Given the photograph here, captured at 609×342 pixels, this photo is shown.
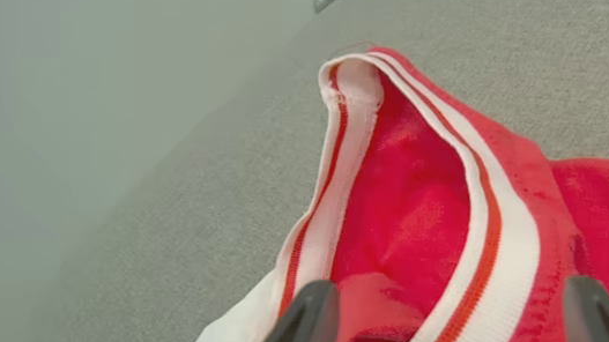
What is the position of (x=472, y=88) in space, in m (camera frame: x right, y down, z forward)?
(0.091, -0.045, 0.306)

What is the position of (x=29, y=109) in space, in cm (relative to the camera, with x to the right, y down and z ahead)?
(-32.0, -7.0, 77.9)

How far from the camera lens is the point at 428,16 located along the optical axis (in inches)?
16.21

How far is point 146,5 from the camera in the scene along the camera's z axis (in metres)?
0.84

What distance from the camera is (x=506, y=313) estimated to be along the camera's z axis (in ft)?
0.40

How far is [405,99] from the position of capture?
0.21 m

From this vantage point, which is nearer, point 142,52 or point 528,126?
point 528,126

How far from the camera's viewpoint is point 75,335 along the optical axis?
402 mm

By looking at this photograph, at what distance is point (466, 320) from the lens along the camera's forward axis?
126 millimetres

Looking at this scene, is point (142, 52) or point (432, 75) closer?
point (432, 75)

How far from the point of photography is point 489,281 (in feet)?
0.42

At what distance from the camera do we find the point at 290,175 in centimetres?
35.6

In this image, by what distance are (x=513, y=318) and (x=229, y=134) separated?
361 mm

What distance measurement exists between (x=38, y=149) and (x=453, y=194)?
0.70 m

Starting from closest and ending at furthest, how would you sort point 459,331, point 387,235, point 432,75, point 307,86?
1. point 459,331
2. point 387,235
3. point 432,75
4. point 307,86

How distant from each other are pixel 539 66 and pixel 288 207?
0.510 ft

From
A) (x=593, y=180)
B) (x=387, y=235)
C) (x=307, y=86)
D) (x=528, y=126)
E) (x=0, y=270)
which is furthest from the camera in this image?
(x=0, y=270)

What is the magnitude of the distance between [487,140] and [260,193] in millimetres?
209

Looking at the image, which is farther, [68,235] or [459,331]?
[68,235]

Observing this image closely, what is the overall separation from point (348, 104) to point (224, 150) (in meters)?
0.23

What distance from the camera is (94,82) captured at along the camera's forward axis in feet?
2.68

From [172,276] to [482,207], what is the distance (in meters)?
0.26

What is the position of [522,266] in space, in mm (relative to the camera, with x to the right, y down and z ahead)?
(51, 22, 126)
